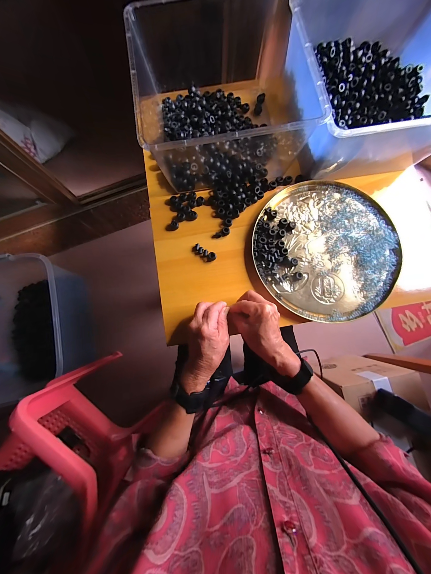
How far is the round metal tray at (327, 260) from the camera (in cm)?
41.2
